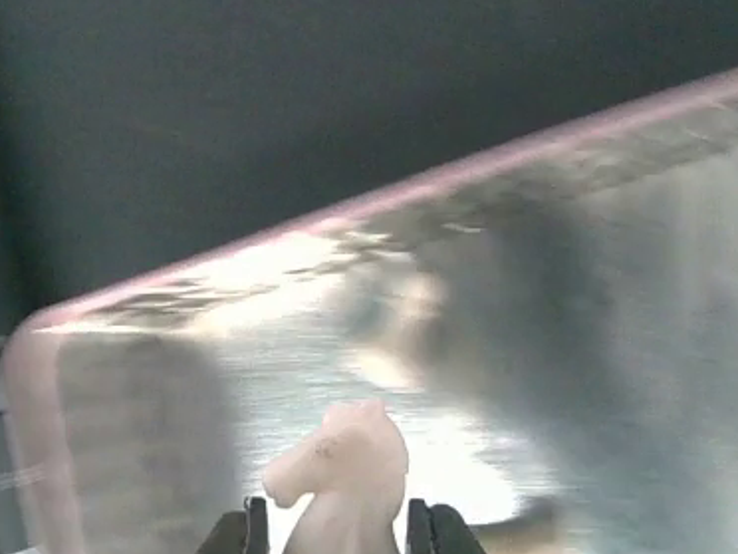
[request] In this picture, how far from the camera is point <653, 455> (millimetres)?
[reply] 159mm.
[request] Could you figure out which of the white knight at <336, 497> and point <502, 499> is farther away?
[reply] Point <502, 499>.
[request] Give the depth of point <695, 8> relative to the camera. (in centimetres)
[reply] 17cm.
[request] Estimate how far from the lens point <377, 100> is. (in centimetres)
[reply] 18cm.
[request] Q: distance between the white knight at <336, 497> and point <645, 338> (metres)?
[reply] 0.09m.
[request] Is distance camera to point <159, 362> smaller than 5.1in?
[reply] No.
